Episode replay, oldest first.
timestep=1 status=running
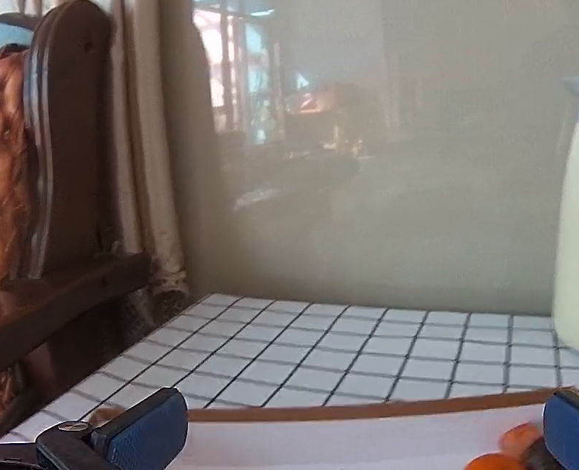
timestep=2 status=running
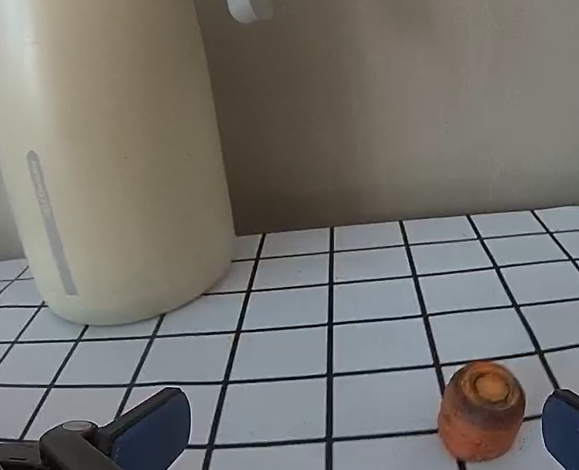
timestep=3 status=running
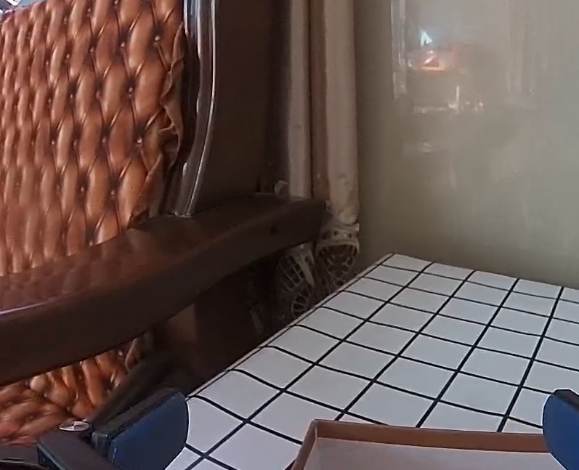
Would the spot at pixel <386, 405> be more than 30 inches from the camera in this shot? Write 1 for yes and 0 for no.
0
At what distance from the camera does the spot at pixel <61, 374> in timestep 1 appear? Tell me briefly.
About 22.6 inches.
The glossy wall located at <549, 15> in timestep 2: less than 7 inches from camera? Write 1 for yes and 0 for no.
0
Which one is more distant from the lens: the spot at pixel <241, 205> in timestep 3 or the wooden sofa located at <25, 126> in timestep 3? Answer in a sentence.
It would be the wooden sofa located at <25, 126> in timestep 3.
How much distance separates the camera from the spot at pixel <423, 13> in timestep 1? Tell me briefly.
About 22.1 inches.
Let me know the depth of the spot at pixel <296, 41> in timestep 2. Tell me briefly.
Depth: 14.1 inches.
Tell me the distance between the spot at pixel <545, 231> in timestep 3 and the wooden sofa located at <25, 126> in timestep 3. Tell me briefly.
Roughly 25.4 inches in a straight line.
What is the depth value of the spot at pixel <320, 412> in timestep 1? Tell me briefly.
Looks like 13.2 inches.
